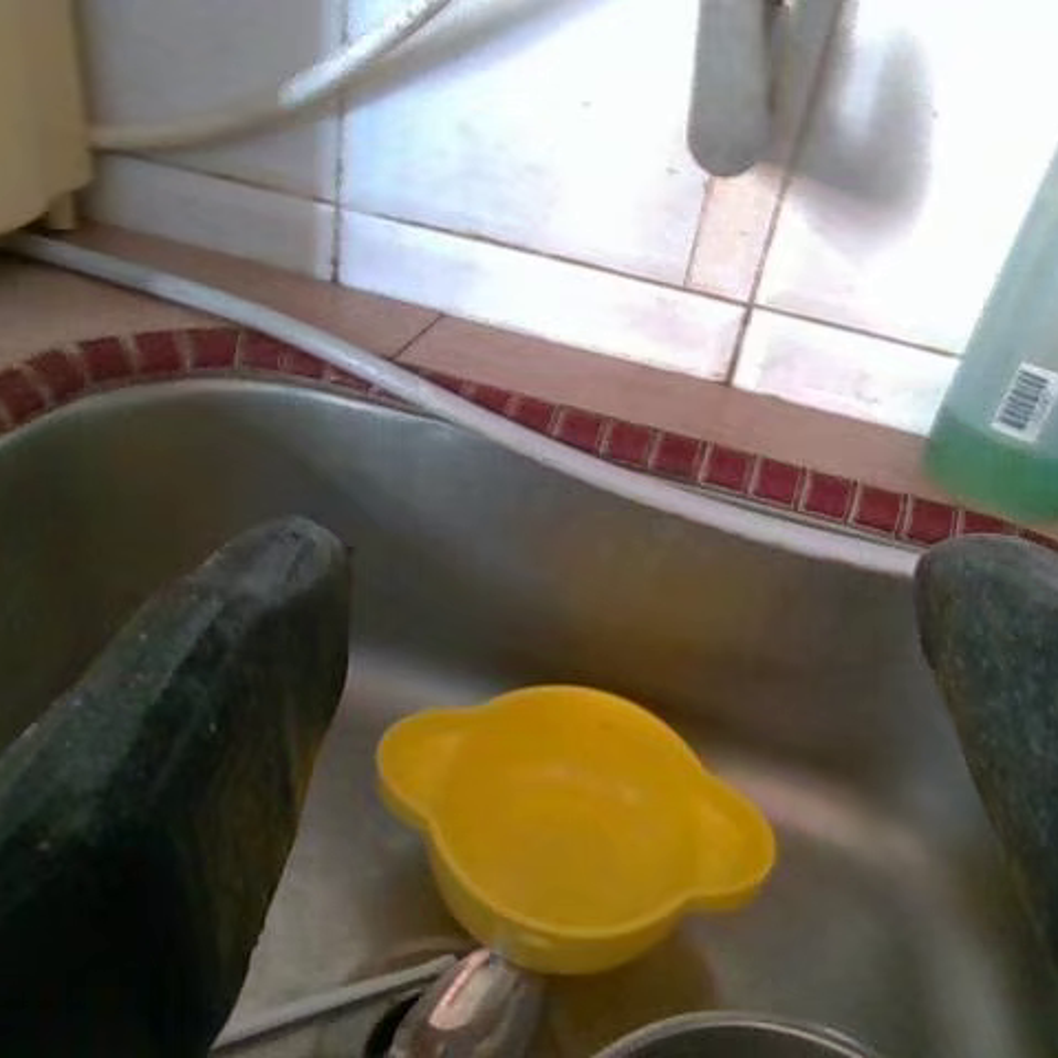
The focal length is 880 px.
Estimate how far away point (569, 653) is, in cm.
37.4
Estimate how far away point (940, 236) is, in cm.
35.0
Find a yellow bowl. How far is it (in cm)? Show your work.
Pixel: (574, 823)
Edge pixels: (515, 691), (647, 950)
Size in the image = sqrt((647 - 515)^2 + (950 - 691)^2) = 291 px
True size ≈ 10.8 cm
Distance = focal length * true size / size in the image = 880 * 10.8 / 291 = 32.7 cm
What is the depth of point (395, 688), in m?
0.395
